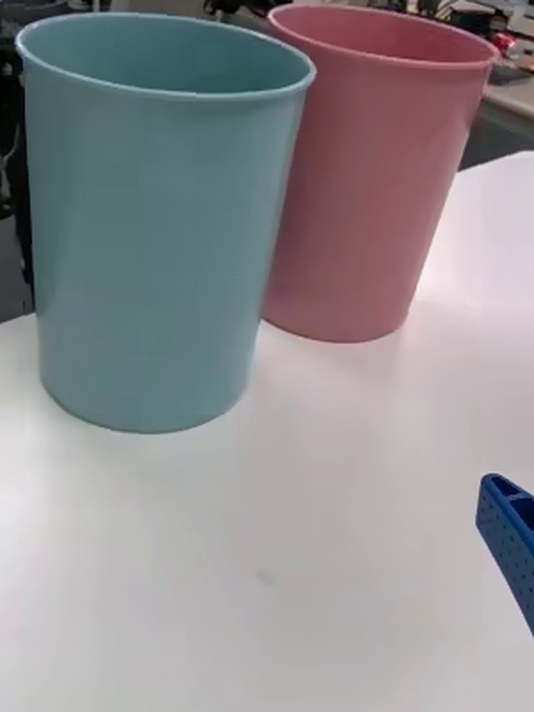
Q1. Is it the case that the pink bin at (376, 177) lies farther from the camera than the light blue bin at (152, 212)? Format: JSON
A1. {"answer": true}

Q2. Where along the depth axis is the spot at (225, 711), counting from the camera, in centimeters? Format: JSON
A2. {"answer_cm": 31.8}

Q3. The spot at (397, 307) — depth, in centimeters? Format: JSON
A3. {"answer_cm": 56.7}

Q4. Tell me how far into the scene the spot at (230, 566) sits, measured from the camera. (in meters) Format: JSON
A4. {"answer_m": 0.379}

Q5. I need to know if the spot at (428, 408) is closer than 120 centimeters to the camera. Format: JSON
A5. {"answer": true}

